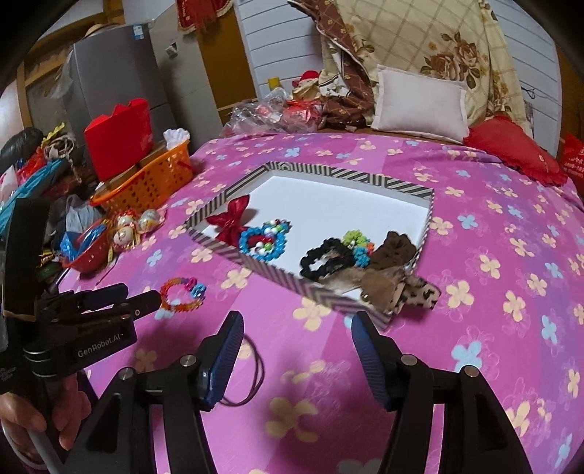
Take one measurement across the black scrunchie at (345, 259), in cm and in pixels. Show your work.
Physical size ≈ 5.8 cm
Edge pixels: (301, 269), (348, 248)
Size in the image = sqrt((348 - 301)^2 + (269 - 248)^2) = 51 px
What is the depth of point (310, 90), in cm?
83.6
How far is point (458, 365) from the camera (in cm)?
14.7
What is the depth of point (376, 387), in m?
0.074
